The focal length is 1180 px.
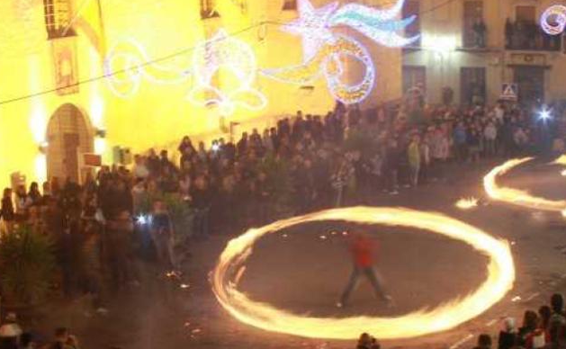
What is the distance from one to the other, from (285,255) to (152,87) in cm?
884

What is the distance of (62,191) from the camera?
2259 centimetres

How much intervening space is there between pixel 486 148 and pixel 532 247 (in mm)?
9654

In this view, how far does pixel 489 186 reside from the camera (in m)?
27.5

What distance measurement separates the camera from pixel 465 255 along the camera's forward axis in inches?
851

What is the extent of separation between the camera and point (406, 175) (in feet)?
91.9

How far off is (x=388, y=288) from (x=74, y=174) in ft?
37.1

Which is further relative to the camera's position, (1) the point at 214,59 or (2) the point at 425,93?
(2) the point at 425,93

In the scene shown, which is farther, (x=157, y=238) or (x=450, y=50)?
(x=450, y=50)

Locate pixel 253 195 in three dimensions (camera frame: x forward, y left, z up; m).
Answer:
(23.77, 0.60, -0.43)

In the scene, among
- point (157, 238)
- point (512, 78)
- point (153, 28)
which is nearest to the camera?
point (157, 238)

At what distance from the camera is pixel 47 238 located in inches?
743

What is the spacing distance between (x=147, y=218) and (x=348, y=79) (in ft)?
47.6

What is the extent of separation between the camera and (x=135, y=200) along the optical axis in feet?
70.3

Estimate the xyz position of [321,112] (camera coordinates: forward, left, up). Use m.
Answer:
(34.36, -1.11, 1.78)

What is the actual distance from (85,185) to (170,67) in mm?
7019

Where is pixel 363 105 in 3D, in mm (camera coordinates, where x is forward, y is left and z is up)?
(34727, -2353, 2002)

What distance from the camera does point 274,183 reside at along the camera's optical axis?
24.3 m

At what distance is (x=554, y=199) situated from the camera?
85.4 ft

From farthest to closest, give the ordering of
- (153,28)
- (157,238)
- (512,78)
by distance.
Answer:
(512,78) > (153,28) > (157,238)

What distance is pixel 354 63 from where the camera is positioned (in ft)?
112

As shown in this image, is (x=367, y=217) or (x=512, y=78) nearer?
(x=367, y=217)

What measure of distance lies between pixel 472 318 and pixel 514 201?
8503mm
